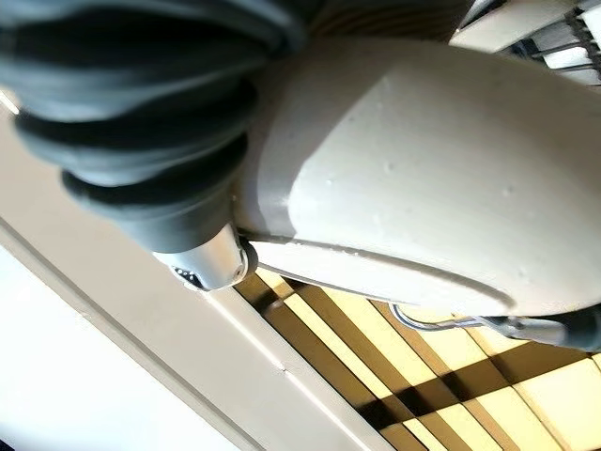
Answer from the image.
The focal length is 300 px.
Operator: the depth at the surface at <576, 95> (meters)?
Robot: 0.065 m
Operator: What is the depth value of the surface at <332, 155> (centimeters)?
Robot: 7.8 cm
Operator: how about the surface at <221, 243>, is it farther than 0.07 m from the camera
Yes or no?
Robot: yes
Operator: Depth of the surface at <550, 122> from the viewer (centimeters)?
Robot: 6.5 cm
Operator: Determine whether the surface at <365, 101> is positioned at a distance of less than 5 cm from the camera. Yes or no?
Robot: no
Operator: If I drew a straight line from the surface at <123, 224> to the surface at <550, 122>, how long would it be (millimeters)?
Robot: 99 mm
